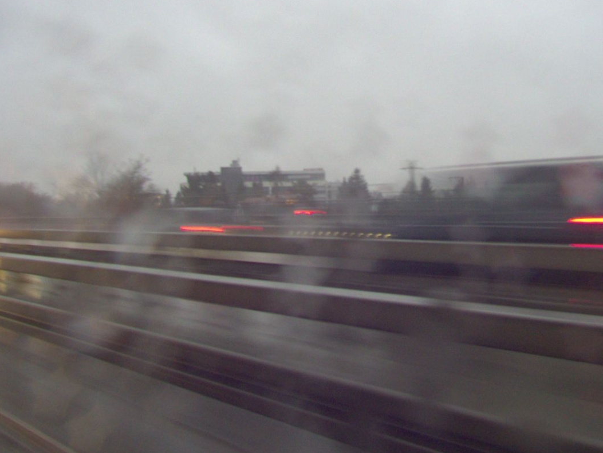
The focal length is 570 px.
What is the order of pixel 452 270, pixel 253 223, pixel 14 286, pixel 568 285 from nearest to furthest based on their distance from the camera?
pixel 568 285 → pixel 452 270 → pixel 14 286 → pixel 253 223

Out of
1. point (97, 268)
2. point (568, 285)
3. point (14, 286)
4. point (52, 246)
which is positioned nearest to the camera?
point (568, 285)

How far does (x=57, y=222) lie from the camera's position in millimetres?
42496

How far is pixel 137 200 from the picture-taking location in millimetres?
72603

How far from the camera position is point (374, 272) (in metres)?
4.97

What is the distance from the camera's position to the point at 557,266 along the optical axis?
3475 mm

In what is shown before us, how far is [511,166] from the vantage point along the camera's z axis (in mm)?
5901

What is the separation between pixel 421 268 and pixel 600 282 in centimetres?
125

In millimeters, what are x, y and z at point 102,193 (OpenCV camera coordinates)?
(-25322, -4126, 74794)

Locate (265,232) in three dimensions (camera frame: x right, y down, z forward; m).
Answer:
(-0.96, 0.15, 15.38)

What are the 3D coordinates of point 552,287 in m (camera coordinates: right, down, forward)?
(1.76, 0.42, 3.91)

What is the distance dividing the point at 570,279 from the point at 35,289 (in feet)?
27.1

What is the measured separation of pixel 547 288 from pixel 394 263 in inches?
44.4

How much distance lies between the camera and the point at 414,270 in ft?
14.6

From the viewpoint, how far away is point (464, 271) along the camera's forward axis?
4160 mm

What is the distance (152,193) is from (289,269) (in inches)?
2662

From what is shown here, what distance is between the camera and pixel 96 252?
861 centimetres

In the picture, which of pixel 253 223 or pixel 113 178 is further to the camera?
pixel 113 178

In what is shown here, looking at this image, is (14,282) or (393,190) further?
(14,282)

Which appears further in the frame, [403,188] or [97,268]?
[97,268]

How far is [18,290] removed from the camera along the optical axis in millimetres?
9327

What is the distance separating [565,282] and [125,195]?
71.0 meters

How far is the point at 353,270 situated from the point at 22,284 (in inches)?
270
